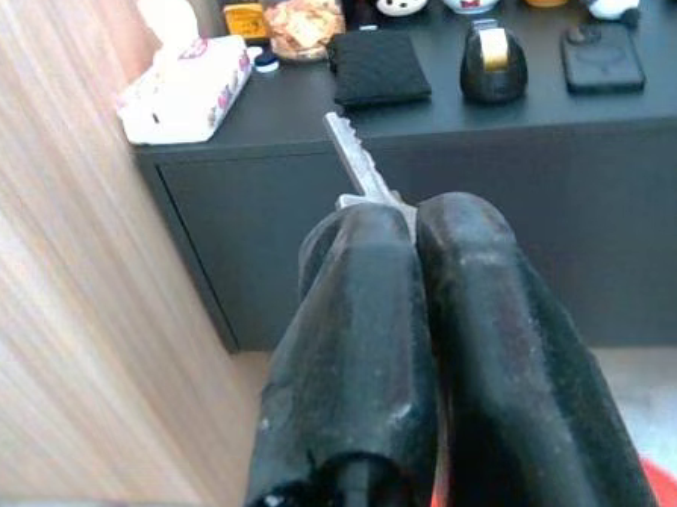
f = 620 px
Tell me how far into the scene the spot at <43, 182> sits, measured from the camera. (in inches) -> Estimated at 21.8 in.
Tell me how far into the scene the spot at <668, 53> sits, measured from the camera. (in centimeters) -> Its depth is about 62.8 cm.
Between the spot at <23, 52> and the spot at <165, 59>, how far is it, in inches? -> Approximately 6.3 in.
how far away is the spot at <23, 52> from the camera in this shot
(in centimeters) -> Looks like 53.4 cm.
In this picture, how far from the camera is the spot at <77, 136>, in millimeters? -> It's roughly 596 mm from the lens.
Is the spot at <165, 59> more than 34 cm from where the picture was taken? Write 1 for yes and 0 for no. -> 1
